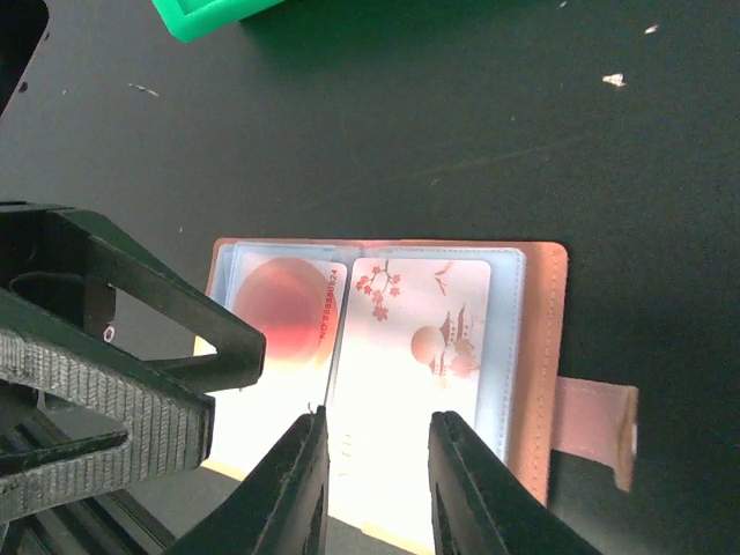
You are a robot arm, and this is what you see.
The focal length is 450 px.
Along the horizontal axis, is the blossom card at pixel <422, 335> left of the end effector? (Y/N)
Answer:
N
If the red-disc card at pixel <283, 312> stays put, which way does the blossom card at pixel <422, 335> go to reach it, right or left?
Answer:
left
